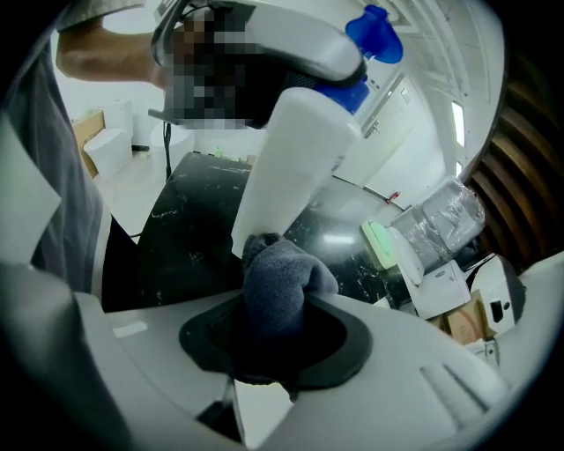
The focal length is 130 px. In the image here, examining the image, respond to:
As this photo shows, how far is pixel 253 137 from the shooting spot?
1.503 meters

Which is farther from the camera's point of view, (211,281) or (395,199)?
(395,199)

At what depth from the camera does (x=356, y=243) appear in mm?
252

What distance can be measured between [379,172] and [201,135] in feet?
10.118

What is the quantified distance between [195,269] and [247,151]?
1.845m

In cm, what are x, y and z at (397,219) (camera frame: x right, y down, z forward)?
(107.3, -1.6, 97.9)

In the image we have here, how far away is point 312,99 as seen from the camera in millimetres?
54

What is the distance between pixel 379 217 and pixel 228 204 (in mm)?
2936

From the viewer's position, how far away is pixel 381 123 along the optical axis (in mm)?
1415

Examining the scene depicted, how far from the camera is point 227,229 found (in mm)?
154

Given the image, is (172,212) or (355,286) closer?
(172,212)

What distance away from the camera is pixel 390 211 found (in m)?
2.856

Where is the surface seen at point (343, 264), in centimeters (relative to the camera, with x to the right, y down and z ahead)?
(10.6, 7.2, 20.2)

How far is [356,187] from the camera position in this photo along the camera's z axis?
2529mm

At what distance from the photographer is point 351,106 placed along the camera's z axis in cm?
5.6

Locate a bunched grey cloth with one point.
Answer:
(278,281)

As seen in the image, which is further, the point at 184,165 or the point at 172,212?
the point at 184,165

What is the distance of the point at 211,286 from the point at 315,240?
16.2 cm
